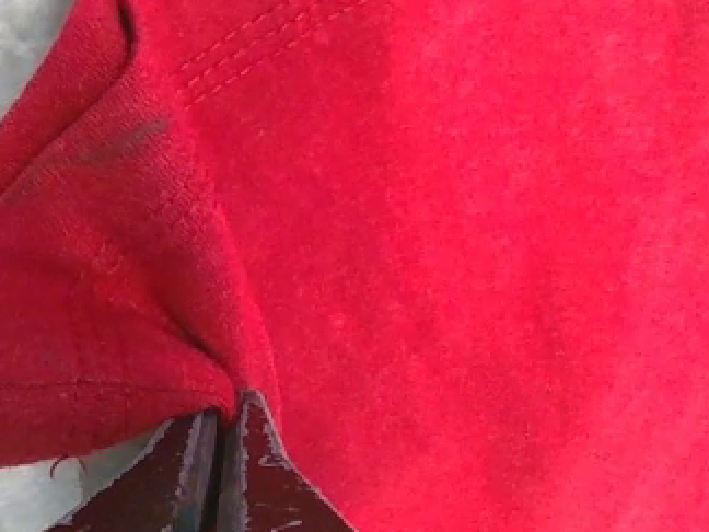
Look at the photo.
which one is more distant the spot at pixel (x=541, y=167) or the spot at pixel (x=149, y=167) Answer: spot at pixel (x=541, y=167)
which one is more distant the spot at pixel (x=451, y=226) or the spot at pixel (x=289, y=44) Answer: spot at pixel (x=451, y=226)
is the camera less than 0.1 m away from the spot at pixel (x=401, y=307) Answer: no
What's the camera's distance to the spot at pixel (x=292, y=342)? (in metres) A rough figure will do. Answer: 0.17
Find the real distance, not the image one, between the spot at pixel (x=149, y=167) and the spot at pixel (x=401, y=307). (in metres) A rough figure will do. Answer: 0.07
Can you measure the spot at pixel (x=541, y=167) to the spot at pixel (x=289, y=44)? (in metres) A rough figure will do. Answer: 0.07
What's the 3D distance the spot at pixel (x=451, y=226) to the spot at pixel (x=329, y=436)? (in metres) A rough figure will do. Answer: 0.05
